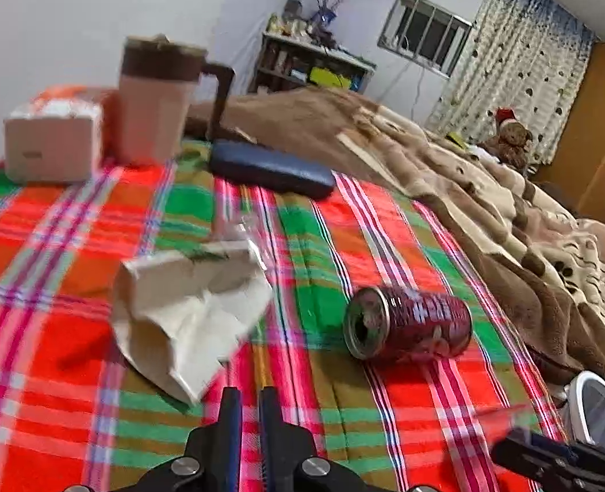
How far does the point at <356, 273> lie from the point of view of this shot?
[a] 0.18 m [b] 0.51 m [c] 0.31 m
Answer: [c] 0.31 m
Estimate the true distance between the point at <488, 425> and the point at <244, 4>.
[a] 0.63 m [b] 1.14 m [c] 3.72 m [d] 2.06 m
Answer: [d] 2.06 m
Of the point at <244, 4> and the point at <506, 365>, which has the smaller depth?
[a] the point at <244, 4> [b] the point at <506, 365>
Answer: [b] the point at <506, 365>
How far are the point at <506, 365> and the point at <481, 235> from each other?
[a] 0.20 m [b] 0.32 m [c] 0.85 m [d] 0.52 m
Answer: [d] 0.52 m
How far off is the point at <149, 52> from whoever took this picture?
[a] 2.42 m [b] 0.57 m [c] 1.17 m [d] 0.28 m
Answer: [d] 0.28 m
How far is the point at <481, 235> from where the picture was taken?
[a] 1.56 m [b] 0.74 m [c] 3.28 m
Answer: [b] 0.74 m
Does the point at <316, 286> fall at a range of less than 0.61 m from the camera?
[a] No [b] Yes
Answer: [b] Yes
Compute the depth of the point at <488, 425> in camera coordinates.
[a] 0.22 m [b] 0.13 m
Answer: [a] 0.22 m
